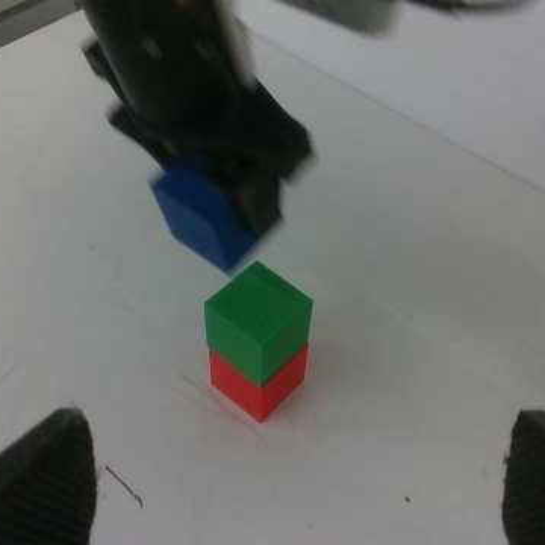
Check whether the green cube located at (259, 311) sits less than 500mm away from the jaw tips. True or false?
True.
